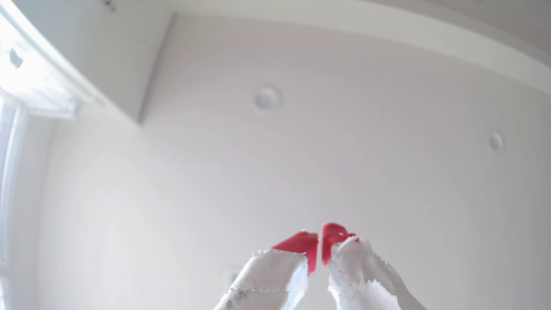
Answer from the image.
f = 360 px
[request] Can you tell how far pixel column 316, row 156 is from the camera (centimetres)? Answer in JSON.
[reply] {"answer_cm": 71.2}
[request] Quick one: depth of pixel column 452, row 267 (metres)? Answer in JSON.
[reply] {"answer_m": 0.673}
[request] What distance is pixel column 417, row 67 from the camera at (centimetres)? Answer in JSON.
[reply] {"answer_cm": 75.1}
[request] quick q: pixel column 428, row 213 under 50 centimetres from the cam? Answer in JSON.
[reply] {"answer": false}
